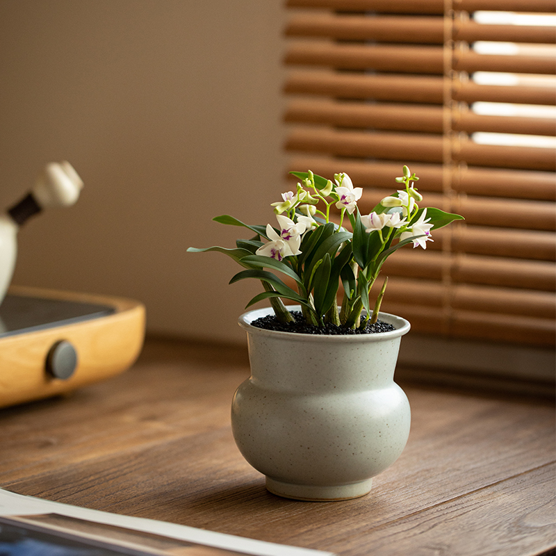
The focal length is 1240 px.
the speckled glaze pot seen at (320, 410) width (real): 4 in
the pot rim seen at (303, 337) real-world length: 4 in
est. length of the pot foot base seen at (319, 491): 3 in
